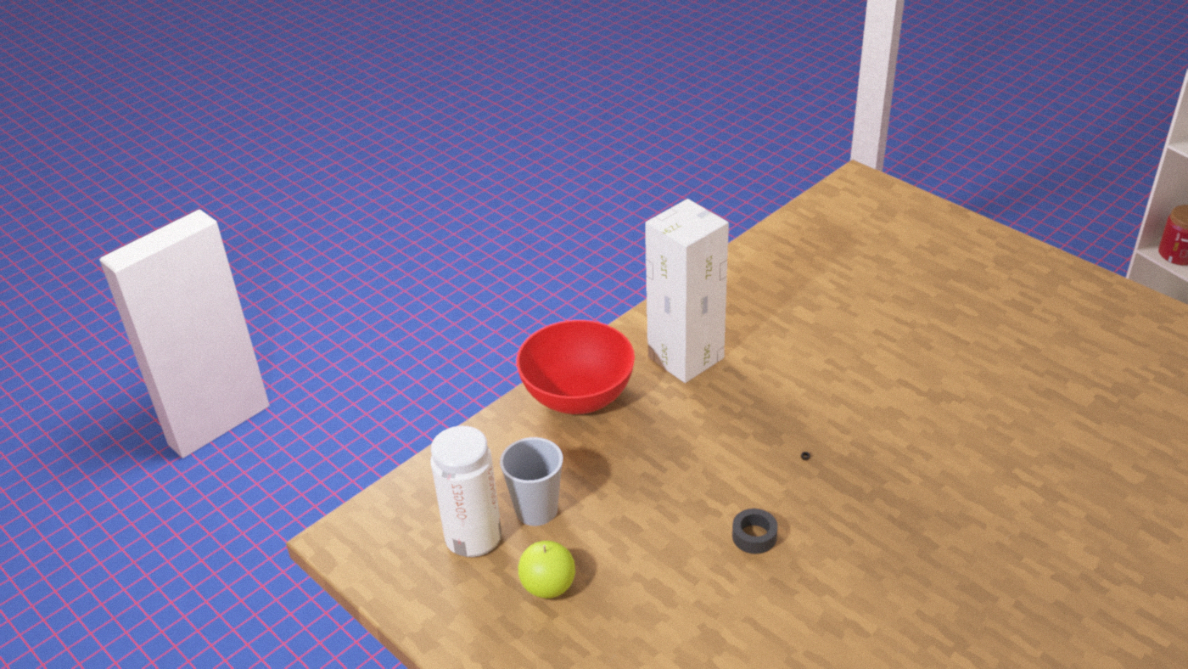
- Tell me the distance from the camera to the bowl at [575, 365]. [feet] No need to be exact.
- 5 feet
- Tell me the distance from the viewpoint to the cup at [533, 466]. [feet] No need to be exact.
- 5 feet
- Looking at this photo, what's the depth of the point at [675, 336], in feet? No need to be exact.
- 5 feet
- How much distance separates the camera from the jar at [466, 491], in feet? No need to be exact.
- 4 feet
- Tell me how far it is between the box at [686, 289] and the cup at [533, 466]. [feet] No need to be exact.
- 1 foot
